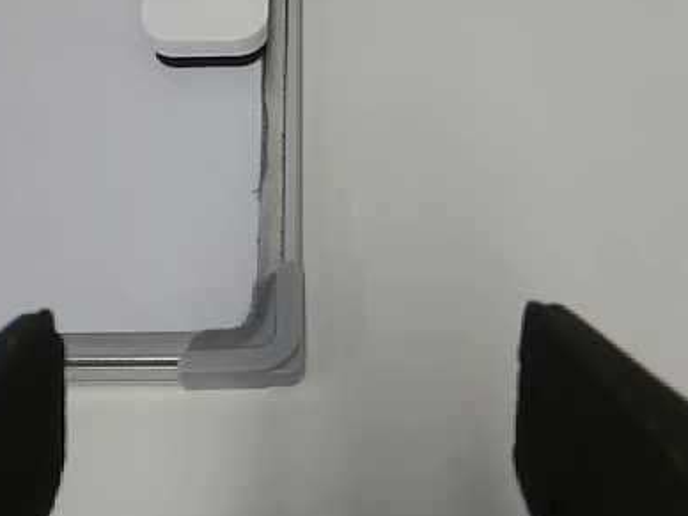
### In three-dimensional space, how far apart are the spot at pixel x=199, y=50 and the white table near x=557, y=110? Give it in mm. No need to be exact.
About 171 mm, straight-line.

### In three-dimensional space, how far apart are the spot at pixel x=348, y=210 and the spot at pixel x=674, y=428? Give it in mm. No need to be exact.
About 297 mm, straight-line.

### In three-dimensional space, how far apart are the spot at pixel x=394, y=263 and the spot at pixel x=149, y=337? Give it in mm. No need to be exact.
About 105 mm, straight-line.

